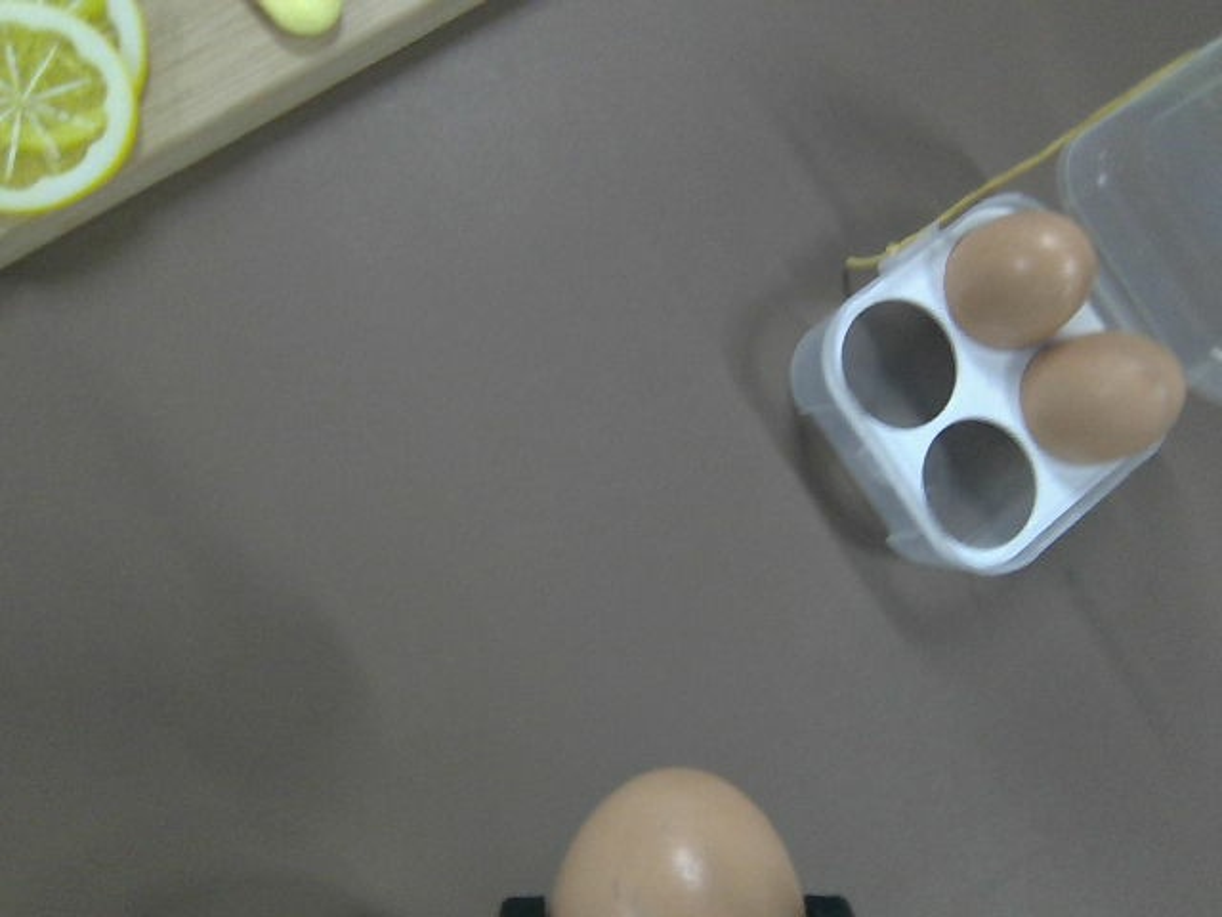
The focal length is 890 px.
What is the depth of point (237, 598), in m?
0.272
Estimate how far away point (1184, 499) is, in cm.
34.3
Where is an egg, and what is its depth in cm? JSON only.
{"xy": [676, 845], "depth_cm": 14.3}
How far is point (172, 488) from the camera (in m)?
0.271
